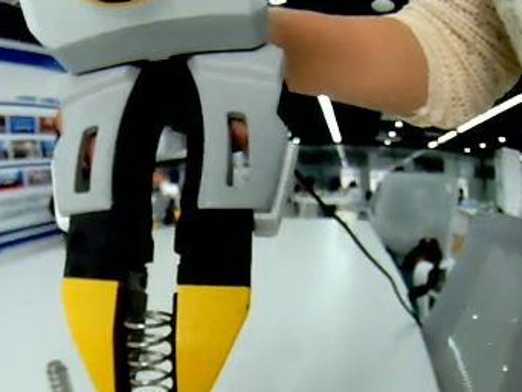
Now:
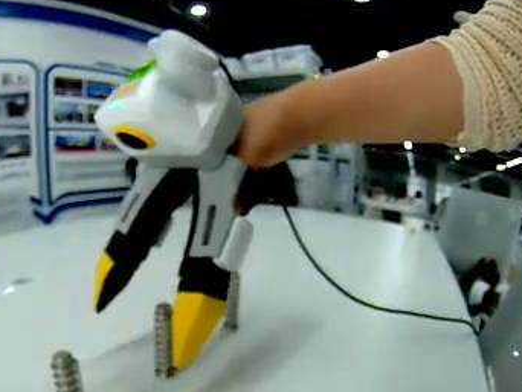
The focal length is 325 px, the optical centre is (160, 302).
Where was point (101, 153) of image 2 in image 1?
[29, 188]
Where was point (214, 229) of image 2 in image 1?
moved
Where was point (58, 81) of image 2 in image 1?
out of view
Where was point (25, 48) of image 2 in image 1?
out of view
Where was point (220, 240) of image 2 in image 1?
moved
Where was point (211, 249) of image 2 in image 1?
moved
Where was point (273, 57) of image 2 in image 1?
hidden
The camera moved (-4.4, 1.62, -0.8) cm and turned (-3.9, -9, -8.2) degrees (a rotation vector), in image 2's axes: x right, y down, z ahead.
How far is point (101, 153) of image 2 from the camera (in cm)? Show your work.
In image 1: (29, 188)
Lens distortion: too large to triangulate
Depth by eye ~ 236.9 cm
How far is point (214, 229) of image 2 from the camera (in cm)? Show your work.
In image 1: it moved, so can't triangulate
Depth by eye ~ 18.4 cm
